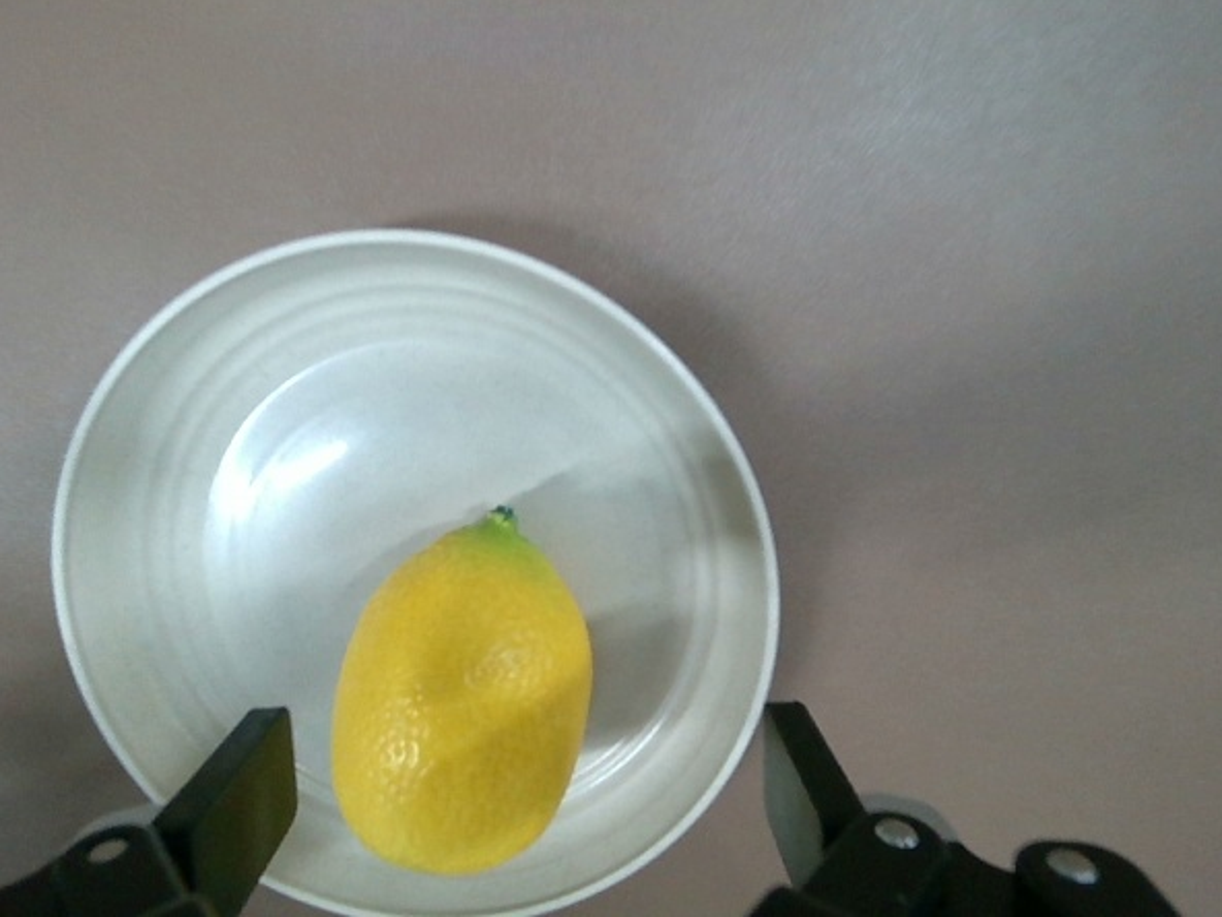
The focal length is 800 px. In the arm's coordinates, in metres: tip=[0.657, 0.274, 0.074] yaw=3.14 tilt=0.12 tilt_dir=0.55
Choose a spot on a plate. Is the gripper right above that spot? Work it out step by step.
Plate: at (351, 391)
Going straight down, the gripper lands at: (542, 676)
Offset right in the image ~ -0.059 m
Offset up in the image ~ 0.058 m
Image right, in the arm's axes = (cos(yaw), sin(yaw)) = (cos(3.14), sin(3.14)) = (-1.000, 0.002)
Image up, in the arm's axes = (-sin(yaw), cos(yaw)) = (-0.002, -1.000)
Move = offset right * image right + offset up * image up = -0.059 * (-1.000, 0.002) + 0.058 * (-0.002, -1.000) = (0.059, -0.058) m
Target = tip + move = (0.657, 0.274) + (0.059, -0.058) = (0.716, 0.216) m
Length of the move = sqrt(0.059**2 + (-0.058)**2) = 0.083 m
Lined up (within 0.02 m)? 0.083 >= 0.02, so no
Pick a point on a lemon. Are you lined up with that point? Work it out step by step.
Lemon: at (465, 678)
Going straight down, the gripper lands at: (542, 676)
Offset right in the image ~ -0.016 m
Offset up in the image ~ 0.002 m
Image right, in the arm's axes = (cos(yaw), sin(yaw)) = (cos(3.14), sin(3.14)) = (-1.000, 0.002)
Image up, in the arm's axes = (-sin(yaw), cos(yaw)) = (-0.002, -1.000)
Move = offset right * image right + offset up * image up = -0.016 * (-1.000, 0.002) + 0.002 * (-0.002, -1.000) = (0.016, -0.002) m
Target = tip + move = (0.657, 0.274) + (0.016, -0.002) = (0.673, 0.272) m
Length of the move = sqrt(0.016**2 + (-0.002)**2) = 0.016 m
Lined up (within 0.02 m)? 0.016 < 0.02, so yes
